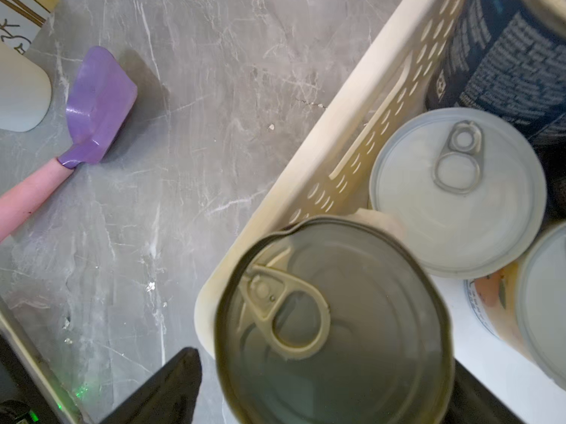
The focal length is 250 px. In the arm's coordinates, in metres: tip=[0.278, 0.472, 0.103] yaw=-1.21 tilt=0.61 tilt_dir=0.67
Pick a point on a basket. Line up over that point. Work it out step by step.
Basket: at (321, 184)
Going straight down, the gripper lands at: (309, 362)
Gap right in the picture ≈ -0.001 m
Gap up in the picture ≈ 0.071 m
Picture right, in the arm's axes = (cos(yaw), sin(yaw)) = (cos(-1.21), sin(-1.21)) = (0.353, -0.936)
Picture up, in the arm's axes = (-sin(yaw), cos(yaw)) = (0.936, 0.353)
Move = gap right × picture right + gap up × picture up = -0.001 × (0.353, -0.936) + 0.071 × (0.936, 0.353) = (0.066, 0.026) m
Target = tip + move = (0.278, 0.472) + (0.066, 0.026) = (0.344, 0.498) m
Length of the move = √(0.066² + 0.026²) = 0.071 m
Lined up already (within 0.02 m)? 0.071 ≥ 0.02, so no
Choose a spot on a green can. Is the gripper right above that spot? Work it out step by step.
Green can: at (334, 352)
Going straight down, the gripper lands at: (309, 362)
Gap right in the picture ≈ 0.011 m
Gap up in the picture ≈ 0.011 m
Picture right, in the arm's axes = (cos(yaw), sin(yaw)) = (cos(-1.21), sin(-1.21)) = (0.353, -0.936)
Picture up, in the arm's axes = (-sin(yaw), cos(yaw)) = (0.936, 0.353)
Move = gap right × picture right + gap up × picture up = 0.011 × (0.353, -0.936) + 0.011 × (0.936, 0.353) = (0.014, -0.006) m
Target = tip + move = (0.278, 0.472) + (0.014, -0.006) = (0.292, 0.466) m
Length of the move = √(0.014² + (-0.006)²) = 0.015 m
Lined up (within 0.02 m)? 0.015 < 0.02, so yes
